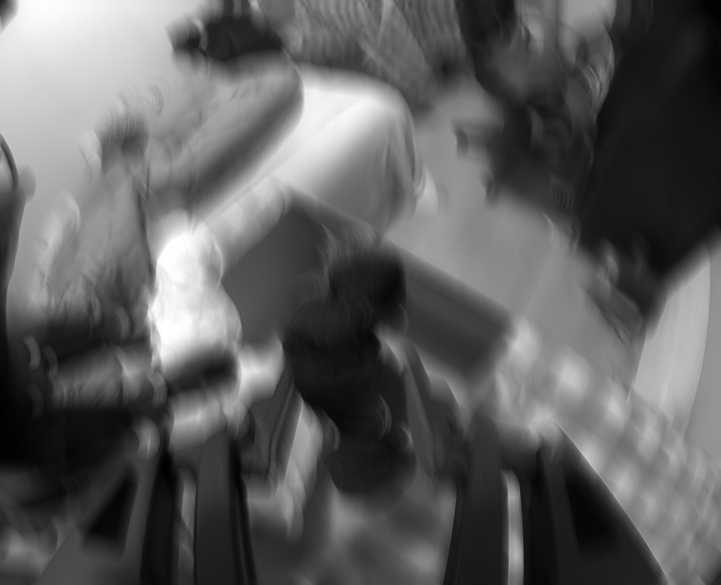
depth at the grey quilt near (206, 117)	30in
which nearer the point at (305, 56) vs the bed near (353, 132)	the bed near (353, 132)
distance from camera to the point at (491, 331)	8in
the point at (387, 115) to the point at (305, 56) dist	42in
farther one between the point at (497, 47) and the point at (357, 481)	the point at (497, 47)
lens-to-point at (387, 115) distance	36in
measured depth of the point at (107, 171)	38in
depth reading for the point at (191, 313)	5in
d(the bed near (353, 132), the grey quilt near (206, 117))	19in
